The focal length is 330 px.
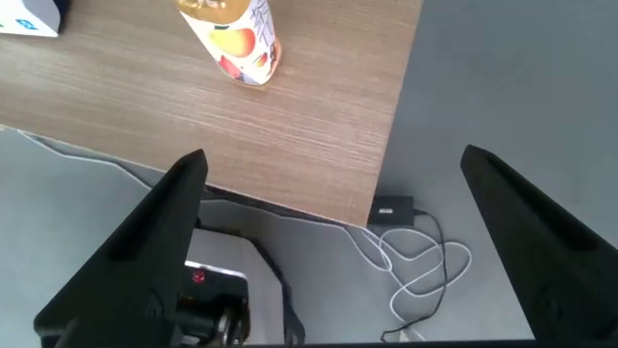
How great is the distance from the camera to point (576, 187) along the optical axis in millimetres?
1043

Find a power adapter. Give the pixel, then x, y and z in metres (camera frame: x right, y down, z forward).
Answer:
(393, 209), at (0.271, 0.116, 1.046)

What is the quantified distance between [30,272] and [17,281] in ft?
0.168

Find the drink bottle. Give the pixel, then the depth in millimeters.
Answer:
(238,38), 267 millimeters

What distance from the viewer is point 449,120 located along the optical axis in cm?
108.8

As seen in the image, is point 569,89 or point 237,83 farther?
point 569,89

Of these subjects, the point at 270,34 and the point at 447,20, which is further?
the point at 447,20

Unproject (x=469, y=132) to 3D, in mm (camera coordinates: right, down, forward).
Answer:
(536, -139, 1081)

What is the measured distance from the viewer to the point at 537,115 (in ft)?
3.537

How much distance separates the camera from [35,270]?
108.2cm

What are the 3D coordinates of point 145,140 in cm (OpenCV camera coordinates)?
(-18.7, -3.9, 36.9)

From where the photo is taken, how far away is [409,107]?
1.100 meters

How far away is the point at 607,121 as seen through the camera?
41.97 inches

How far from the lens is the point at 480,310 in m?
1.006

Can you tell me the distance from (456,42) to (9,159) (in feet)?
5.388

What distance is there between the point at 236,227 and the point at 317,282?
0.322m

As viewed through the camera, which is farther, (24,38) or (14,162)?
(14,162)

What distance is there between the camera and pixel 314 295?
104.4 centimetres

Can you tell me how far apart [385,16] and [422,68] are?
0.821 meters
